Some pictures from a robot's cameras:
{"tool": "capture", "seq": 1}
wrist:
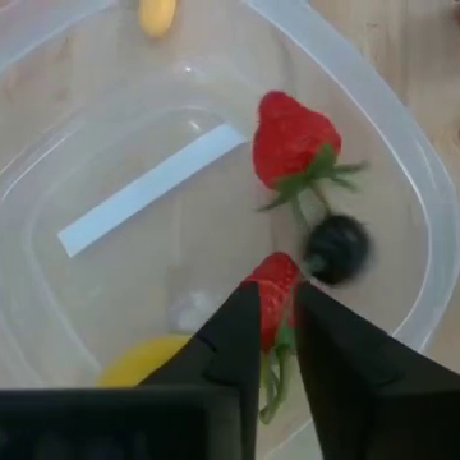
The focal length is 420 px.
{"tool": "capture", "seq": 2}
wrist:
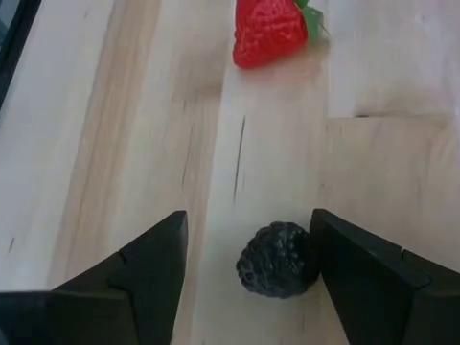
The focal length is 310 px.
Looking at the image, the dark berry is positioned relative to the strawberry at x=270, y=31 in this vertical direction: down.
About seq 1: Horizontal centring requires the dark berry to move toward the left.
